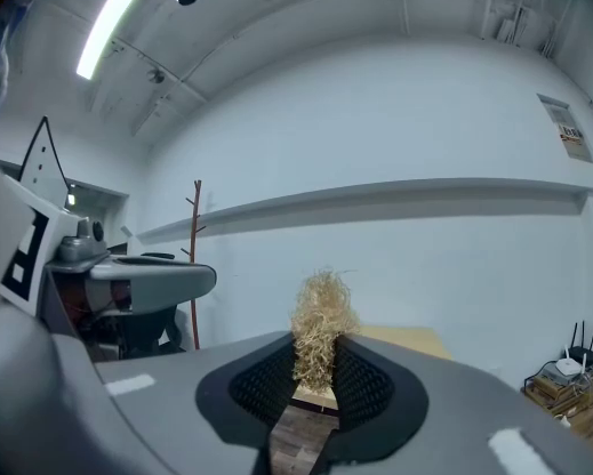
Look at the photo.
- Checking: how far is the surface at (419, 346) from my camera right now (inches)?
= 19.4
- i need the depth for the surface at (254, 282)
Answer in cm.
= 117.4
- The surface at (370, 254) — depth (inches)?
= 33.8
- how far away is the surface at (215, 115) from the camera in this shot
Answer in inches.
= 60.2
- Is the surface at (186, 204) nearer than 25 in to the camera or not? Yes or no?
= No
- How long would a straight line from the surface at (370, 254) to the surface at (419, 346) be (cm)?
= 50.4
